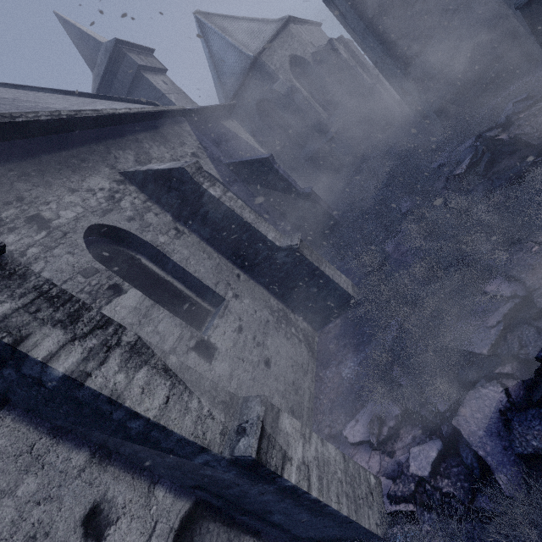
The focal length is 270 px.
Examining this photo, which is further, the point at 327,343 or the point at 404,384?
the point at 327,343

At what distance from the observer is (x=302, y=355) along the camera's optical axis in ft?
20.5

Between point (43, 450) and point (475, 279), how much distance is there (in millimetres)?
5717

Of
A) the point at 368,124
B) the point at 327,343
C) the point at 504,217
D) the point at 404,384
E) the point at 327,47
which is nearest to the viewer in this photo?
the point at 404,384

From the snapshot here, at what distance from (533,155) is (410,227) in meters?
2.37

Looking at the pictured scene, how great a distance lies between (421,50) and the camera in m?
7.92

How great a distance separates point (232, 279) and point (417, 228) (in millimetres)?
4374

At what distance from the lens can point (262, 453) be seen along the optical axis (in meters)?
2.57

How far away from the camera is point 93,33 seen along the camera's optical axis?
1803 cm

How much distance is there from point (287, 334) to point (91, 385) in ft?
14.8

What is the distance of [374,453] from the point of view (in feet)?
12.7

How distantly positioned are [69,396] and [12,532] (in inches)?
46.5

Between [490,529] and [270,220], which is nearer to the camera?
[490,529]

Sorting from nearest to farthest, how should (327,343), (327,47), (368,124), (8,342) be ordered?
1. (8,342)
2. (327,343)
3. (327,47)
4. (368,124)

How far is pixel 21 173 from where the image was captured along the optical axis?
4309 millimetres

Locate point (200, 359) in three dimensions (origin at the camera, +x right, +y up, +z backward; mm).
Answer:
(-1160, -1452, -4445)

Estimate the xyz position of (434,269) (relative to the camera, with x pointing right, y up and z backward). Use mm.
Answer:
(2785, 22, -4605)

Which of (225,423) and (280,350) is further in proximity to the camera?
(280,350)

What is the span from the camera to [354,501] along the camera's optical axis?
9.73 ft

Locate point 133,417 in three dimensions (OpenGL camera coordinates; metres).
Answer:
(-1.23, -1.32, -2.43)

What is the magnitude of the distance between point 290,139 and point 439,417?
15707 mm

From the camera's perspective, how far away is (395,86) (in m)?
10.6

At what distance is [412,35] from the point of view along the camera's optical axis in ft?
25.6
